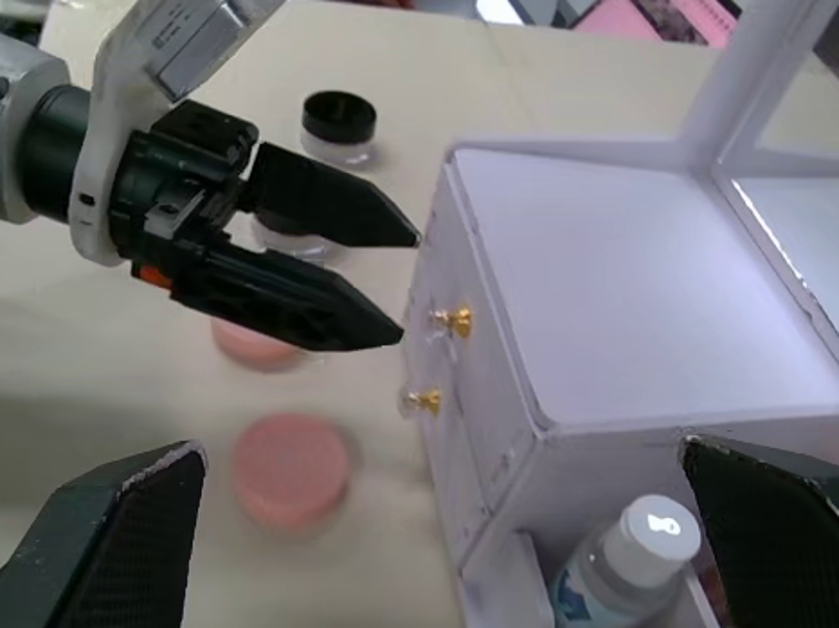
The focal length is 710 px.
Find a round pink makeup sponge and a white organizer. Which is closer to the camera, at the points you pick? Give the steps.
Round pink makeup sponge: at (292, 457), depth ≈ 33.2 cm
White organizer: at (636, 326), depth ≈ 25.9 cm
Comparison: 25.9 < 33.2
Closer to the camera: white organizer
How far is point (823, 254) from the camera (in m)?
0.293
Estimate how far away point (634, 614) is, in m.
0.224
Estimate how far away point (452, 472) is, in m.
0.308
